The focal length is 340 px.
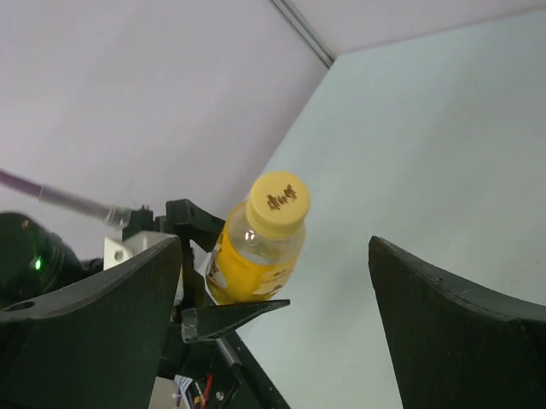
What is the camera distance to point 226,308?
265 millimetres

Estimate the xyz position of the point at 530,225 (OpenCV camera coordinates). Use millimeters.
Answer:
(278, 21, 361)

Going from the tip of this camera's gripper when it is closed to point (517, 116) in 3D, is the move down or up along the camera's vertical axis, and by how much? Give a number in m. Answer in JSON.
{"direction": "up", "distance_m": 0.137}

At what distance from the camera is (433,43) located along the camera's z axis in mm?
636

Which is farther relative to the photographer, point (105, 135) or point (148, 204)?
point (148, 204)

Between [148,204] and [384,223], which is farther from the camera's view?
[148,204]

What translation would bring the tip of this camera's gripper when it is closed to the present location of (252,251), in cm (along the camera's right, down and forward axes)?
(-1.3, 1.1, 5.3)

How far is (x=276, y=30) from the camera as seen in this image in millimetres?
856

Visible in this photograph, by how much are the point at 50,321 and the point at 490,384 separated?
88 mm

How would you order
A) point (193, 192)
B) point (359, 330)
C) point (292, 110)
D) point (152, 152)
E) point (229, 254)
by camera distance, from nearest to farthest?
point (229, 254) < point (359, 330) < point (152, 152) < point (193, 192) < point (292, 110)

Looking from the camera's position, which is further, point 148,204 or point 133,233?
point 148,204

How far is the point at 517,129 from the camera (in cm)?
42.7

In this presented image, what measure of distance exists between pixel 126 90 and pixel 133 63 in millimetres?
60

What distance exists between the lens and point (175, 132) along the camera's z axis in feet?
2.613

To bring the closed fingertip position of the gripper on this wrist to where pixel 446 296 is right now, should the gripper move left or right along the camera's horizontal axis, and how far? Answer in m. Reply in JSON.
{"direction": "right", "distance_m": 0.043}

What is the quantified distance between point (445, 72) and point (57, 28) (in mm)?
733

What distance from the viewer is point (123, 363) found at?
0.307 ft

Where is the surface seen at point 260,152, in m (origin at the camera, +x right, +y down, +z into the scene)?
(-0.044, -0.149, 0.915)

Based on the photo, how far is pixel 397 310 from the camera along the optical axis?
0.113 m

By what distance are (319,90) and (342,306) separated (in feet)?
1.955

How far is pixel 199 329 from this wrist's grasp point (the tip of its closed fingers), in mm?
125

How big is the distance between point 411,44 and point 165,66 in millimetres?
537

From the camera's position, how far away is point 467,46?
1.864 feet

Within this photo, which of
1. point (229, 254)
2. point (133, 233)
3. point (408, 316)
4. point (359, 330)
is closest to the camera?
point (408, 316)

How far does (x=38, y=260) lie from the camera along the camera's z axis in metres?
0.204

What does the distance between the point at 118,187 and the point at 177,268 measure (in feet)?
2.308

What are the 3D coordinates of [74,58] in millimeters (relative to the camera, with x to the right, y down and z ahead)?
(-409, -300, 667)
